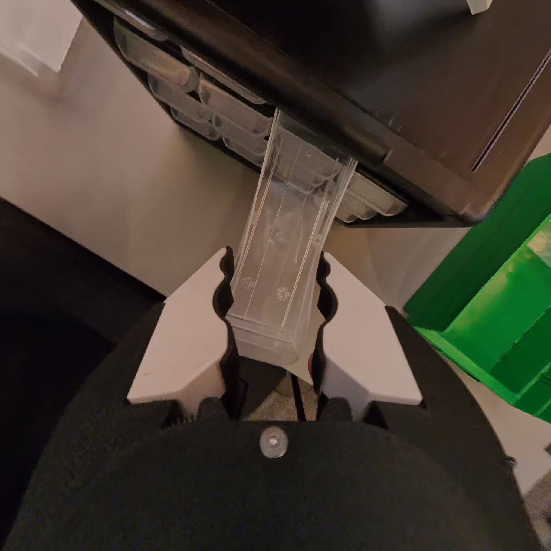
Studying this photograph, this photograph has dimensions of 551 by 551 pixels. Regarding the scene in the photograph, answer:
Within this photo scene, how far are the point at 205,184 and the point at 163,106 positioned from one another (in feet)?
0.319

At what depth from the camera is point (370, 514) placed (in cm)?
4.1

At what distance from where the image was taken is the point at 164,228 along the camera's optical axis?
0.327 meters

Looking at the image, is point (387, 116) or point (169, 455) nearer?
point (169, 455)

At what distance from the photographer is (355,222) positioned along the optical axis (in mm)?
289

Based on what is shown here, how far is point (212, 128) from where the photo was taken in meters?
0.245

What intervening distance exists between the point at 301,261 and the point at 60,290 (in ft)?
1.193

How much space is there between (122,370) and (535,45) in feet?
0.709

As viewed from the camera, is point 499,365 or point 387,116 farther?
point 499,365

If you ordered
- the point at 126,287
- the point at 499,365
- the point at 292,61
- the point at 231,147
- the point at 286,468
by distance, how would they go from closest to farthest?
the point at 286,468, the point at 292,61, the point at 231,147, the point at 126,287, the point at 499,365

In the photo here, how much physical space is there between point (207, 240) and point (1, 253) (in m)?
0.278

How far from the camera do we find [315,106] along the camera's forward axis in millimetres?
116

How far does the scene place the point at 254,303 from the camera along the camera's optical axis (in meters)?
0.147

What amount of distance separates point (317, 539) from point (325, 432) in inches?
0.63

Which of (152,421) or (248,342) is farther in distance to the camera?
(248,342)

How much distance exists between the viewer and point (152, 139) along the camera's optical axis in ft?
1.004

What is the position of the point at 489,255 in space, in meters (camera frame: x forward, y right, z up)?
(0.280, 0.246, 0.025)

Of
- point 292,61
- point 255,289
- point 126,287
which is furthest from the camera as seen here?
point 126,287

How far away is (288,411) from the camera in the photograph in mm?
1177

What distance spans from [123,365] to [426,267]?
389 millimetres

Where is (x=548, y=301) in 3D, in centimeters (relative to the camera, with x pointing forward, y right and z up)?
(37.1, 41.5, -3.7)

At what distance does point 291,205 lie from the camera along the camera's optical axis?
5.98 inches

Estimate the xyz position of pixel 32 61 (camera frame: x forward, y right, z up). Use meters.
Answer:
(0.256, -0.257, 0.227)
